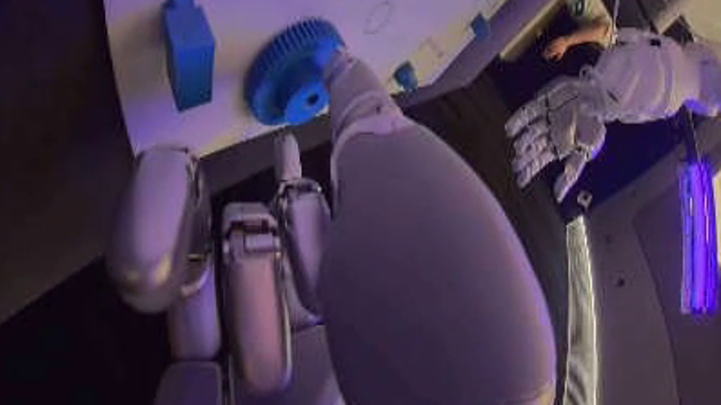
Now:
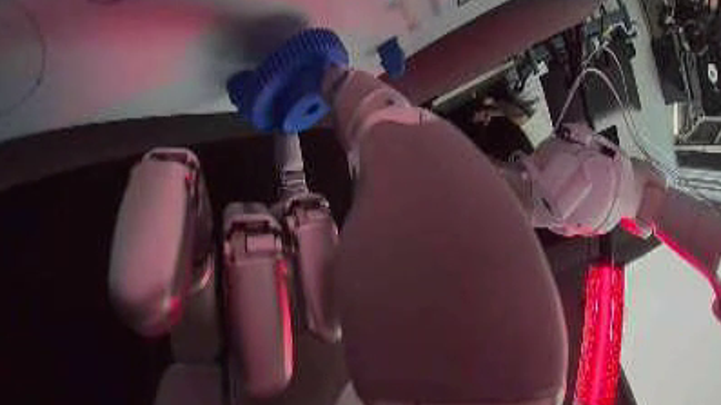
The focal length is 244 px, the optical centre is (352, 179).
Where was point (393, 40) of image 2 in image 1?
[479, 16]
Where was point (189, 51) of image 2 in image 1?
[386, 54]
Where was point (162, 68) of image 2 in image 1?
[370, 67]
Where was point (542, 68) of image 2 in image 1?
out of view
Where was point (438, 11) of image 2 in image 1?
out of view
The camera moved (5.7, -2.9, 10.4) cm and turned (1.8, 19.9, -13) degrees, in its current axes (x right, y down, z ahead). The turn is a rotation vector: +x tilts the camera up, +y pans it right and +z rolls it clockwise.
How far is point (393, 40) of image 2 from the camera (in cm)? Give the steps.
Match in image 1: (479, 16)
Lens distortion: too large to triangulate
Depth ~ 19.0 cm
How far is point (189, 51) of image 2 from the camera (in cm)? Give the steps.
Match in image 1: (386, 54)
Lens distortion: too large to triangulate
Depth ~ 9.8 cm
